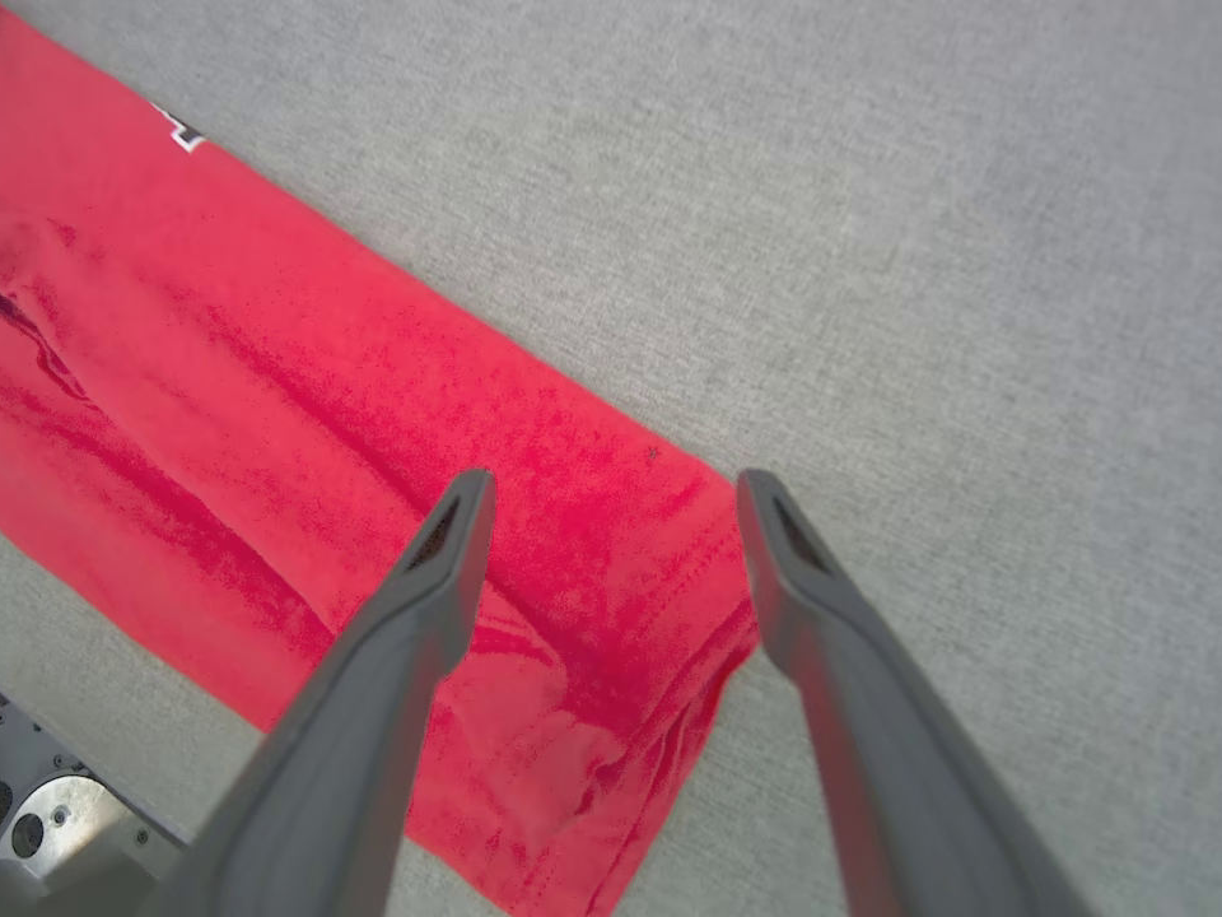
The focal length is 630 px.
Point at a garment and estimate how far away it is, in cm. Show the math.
Location: (203, 399)
Edges: (114, 620), (360, 244)
Span in the image = sqrt((360 - 114)^2 + (620 - 244)^2) = 449 px
Physical span ≈ 13.8 cm
Distance from the camera = focal length * physical span / span in the image = 630 * 13.8 / 449 = 19.4 cm
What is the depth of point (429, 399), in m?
0.183
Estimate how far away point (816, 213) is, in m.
0.191
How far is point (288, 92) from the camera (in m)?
0.220
